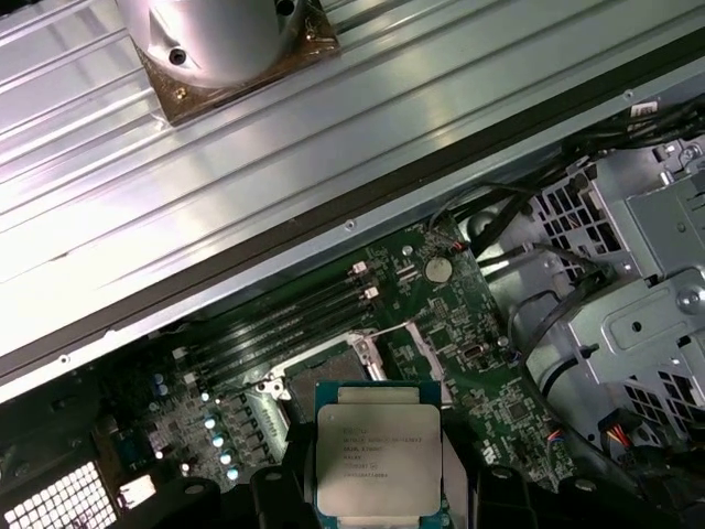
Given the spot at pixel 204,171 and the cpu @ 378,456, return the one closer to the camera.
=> the cpu @ 378,456
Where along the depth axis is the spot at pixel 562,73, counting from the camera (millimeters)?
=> roughly 365 mm
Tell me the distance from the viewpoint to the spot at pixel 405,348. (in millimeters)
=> roughly 334 mm
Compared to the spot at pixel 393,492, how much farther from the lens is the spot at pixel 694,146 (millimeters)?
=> roughly 97 mm
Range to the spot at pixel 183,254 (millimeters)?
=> roughly 365 mm
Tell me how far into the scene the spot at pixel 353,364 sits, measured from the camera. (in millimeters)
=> roughly 330 mm
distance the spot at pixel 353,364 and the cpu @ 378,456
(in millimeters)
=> roughly 191 mm
